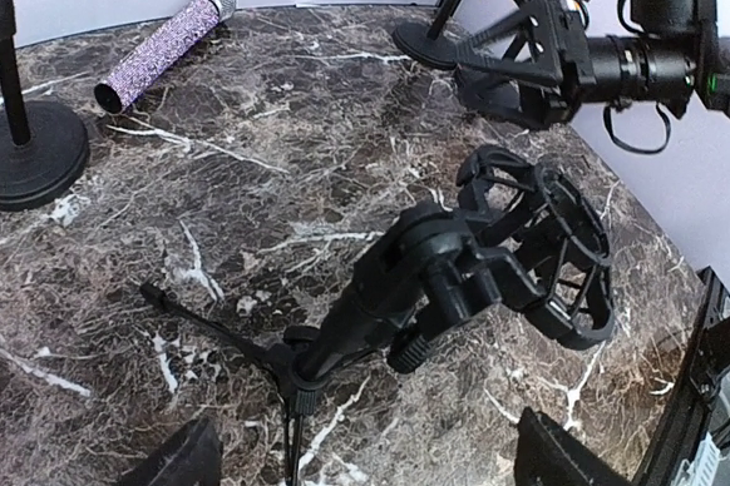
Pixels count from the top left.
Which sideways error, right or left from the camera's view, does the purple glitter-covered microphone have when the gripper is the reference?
Left.
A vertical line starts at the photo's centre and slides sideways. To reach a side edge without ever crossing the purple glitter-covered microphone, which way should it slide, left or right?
Right.
